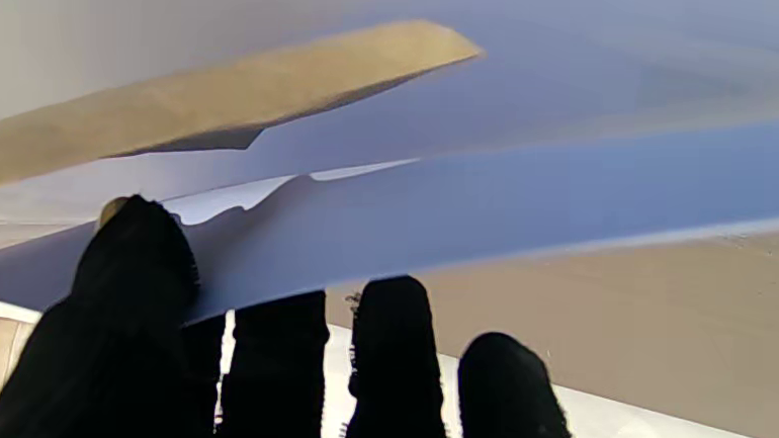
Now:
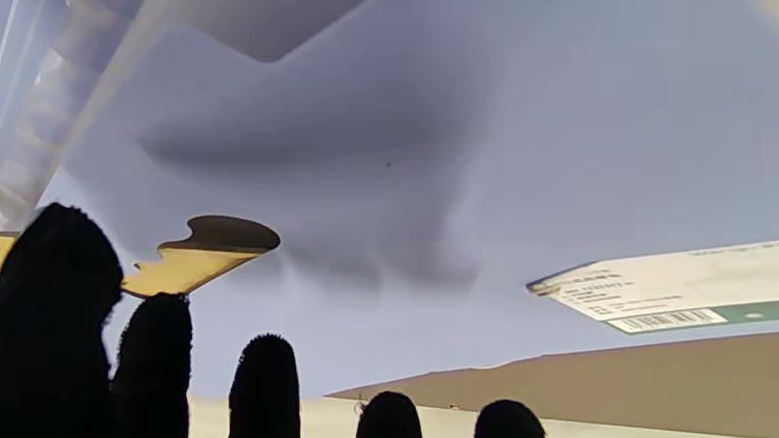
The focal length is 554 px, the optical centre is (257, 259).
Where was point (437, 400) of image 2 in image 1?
hidden
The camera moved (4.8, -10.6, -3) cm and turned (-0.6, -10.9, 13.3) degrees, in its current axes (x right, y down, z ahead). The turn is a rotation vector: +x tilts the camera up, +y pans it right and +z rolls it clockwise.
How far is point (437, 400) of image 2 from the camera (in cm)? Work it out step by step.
Same point in image 1: hidden, so can't triangulate
Estimated depth ≈ 46.2 cm
